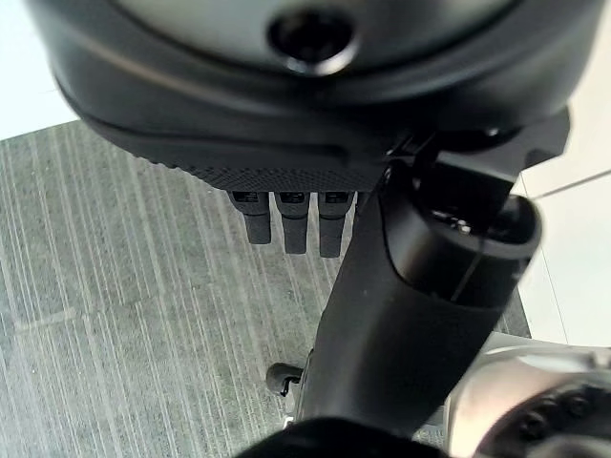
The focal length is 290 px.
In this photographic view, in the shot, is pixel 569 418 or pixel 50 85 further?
pixel 50 85

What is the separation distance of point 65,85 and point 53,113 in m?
0.76

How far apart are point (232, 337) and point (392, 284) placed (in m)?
0.60

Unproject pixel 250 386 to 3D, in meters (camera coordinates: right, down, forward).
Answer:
(-0.143, 0.301, 0.599)

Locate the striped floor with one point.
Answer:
(115, 304)

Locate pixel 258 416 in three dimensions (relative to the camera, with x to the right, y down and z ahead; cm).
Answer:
(-12.7, 36.2, 59.9)

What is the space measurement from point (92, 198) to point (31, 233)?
13.9 centimetres

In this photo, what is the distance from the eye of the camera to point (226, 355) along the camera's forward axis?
1.963 ft

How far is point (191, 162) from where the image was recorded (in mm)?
69

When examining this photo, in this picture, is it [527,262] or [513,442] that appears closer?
[527,262]

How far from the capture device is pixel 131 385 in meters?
0.59

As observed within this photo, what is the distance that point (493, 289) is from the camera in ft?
0.20

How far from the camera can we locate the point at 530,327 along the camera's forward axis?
59.8 cm

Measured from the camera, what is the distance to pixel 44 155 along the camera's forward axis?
1.948ft

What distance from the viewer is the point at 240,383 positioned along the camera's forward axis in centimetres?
59.9

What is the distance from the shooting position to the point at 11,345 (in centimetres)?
57.7

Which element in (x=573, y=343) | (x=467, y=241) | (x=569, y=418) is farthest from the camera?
(x=573, y=343)

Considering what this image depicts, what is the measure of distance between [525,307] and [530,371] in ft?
1.85
